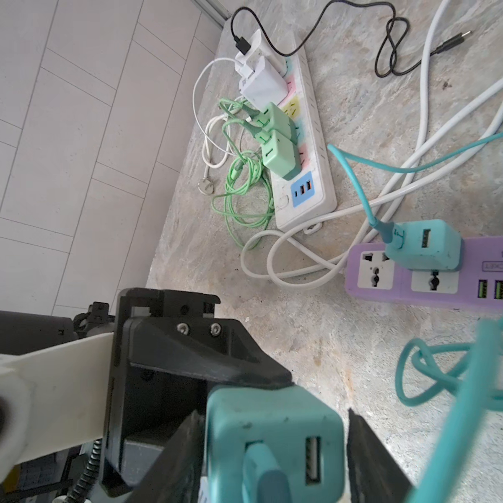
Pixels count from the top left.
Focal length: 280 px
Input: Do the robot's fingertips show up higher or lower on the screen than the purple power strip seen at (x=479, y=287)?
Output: lower
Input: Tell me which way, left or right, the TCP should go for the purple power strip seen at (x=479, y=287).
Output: right
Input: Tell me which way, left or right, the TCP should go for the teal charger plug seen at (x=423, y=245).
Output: right
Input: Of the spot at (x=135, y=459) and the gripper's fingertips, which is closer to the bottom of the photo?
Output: the spot at (x=135, y=459)
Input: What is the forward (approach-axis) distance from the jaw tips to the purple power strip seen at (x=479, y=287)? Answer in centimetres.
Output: 11.7 centimetres
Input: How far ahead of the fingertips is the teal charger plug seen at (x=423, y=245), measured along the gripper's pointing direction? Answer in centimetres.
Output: 11.8 centimetres
